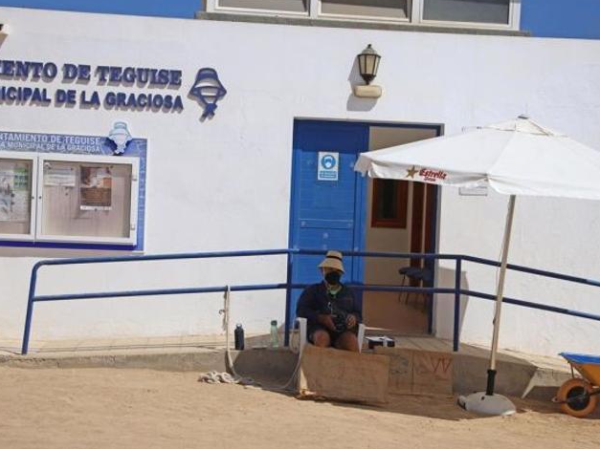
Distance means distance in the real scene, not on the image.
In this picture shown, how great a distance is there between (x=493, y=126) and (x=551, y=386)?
2.62 metres

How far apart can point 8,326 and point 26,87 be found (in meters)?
2.49

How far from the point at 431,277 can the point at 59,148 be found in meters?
4.31

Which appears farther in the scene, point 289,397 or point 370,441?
point 289,397

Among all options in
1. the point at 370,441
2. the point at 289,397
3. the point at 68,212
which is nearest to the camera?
the point at 370,441

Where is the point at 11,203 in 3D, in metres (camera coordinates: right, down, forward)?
(-3.02, -0.22, 9.17)

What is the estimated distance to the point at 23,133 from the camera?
912 cm

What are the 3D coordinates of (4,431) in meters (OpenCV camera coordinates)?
(-2.02, 1.42, 5.97)

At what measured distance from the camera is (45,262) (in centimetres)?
808

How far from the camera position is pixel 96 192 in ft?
30.2

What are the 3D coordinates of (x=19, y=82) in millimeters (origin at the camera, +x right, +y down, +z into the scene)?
(-2922, -1481, 9099)

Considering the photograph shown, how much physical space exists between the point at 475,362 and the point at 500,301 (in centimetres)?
87

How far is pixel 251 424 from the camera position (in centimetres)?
655

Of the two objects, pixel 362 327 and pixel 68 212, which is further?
pixel 68 212

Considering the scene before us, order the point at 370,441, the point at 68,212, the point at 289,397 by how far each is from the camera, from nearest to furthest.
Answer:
the point at 370,441, the point at 289,397, the point at 68,212

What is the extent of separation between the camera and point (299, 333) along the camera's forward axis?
26.0 ft

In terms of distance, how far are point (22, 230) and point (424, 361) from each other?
438 cm

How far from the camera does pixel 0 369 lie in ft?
25.1

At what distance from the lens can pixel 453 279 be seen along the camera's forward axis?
9.40 meters

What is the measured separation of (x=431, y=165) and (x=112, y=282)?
3863mm

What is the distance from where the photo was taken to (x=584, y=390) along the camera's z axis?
26.0 ft

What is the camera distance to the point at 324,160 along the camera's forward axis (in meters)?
9.50

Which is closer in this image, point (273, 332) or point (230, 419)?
point (230, 419)
